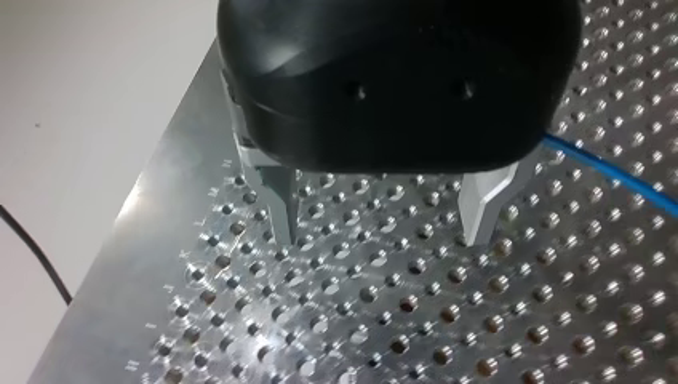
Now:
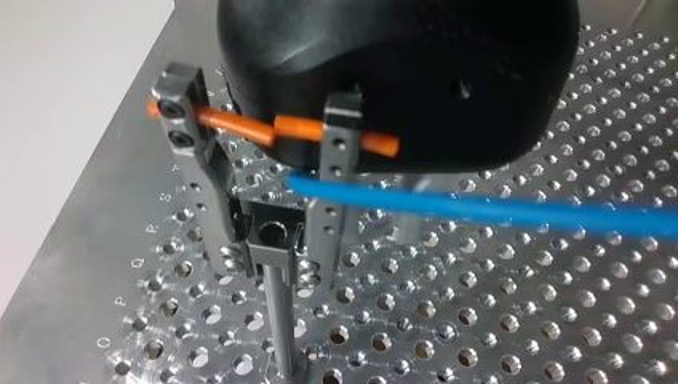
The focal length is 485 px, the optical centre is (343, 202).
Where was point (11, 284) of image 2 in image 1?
[175, 102]
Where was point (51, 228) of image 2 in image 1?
[200, 67]
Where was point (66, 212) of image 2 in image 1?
[209, 57]
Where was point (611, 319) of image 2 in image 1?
[655, 127]
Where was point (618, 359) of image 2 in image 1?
[656, 155]
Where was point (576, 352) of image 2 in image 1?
[617, 150]
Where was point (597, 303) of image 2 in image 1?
[643, 115]
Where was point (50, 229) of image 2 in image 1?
[199, 68]
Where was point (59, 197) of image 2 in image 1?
[204, 48]
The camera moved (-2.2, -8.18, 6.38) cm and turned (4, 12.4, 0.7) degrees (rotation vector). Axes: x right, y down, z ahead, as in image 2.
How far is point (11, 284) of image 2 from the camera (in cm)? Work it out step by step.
Same point in image 1: (175, 102)
Lens distortion: small
With the camera's turn undone = (175, 102) rotated by (-4, -12.4, -0.7) degrees = (48, 131)
Parallax in y = 131 - 284 = -153 px
Pixels from centre = 131 - 202 = -71 px
Depth = (focal length * move down - pixels from centre * move ahead) / parallax = (485 * (-8.18) - (-71) * 6.38) / (-153) = (-3967.3 - (-452.98)) / (-153) = -3514.32 / (-153) = 23.0 cm
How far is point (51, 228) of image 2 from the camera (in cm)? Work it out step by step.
Same point in image 1: (200, 67)
Lens distortion: small
With the camera's turn undone = (200, 67) rotated by (-4, -12.4, -0.7) degrees = (78, 95)
Parallax in y = 95 - 228 = -133 px
Pixels from centre = 95 - 202 = -107 px
Depth = (focal length * move down - pixels from centre * move ahead) / parallax = (485 * (-8.18) - (-107) * 6.38) / (-133) = (-3967.3 - (-682.66)) / (-133) = -3284.64 / (-133) = 24.7 cm
